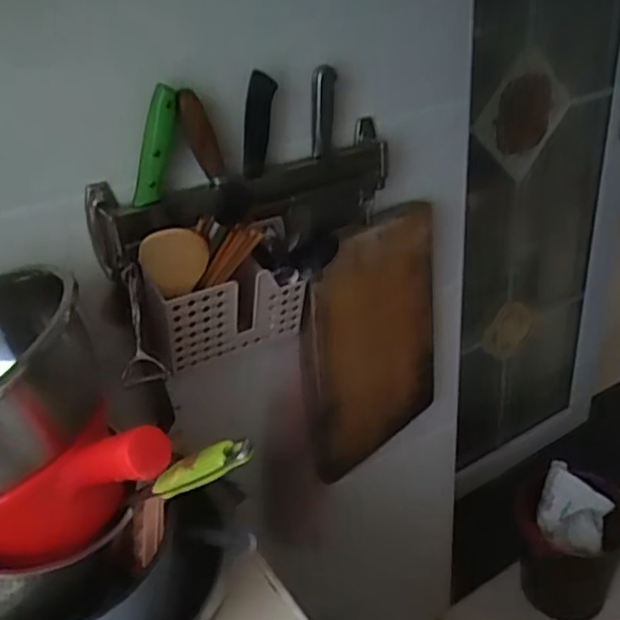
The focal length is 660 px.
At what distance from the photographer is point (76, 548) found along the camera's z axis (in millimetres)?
544

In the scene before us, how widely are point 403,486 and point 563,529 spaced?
0.43 metres

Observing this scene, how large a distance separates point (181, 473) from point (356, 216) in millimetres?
492

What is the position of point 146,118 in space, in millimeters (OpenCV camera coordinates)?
(-156, -183, 635)

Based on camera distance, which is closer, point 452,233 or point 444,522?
point 452,233

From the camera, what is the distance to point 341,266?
0.83 m

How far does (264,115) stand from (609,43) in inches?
43.80

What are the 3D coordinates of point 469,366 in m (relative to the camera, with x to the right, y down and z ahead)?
(0.389, 0.138, 1.626)

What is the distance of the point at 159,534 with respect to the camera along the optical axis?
2.150 ft

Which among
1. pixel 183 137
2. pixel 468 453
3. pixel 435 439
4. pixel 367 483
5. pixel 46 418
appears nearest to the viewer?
pixel 46 418

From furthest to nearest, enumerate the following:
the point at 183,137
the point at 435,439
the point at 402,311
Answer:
the point at 435,439
the point at 402,311
the point at 183,137

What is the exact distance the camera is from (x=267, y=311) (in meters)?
0.79

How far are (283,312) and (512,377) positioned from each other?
44.57 inches

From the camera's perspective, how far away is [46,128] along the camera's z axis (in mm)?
734

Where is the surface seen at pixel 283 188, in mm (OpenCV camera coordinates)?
(-32, -144, 792)

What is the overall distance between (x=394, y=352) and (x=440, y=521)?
0.53 m

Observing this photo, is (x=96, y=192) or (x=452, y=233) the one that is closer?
(x=96, y=192)

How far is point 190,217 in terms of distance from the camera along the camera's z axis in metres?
0.75

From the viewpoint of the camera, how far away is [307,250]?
0.77 metres

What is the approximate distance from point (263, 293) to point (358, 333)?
264 millimetres

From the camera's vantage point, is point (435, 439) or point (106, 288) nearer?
point (106, 288)

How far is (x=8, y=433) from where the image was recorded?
509 millimetres

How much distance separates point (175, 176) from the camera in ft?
2.46
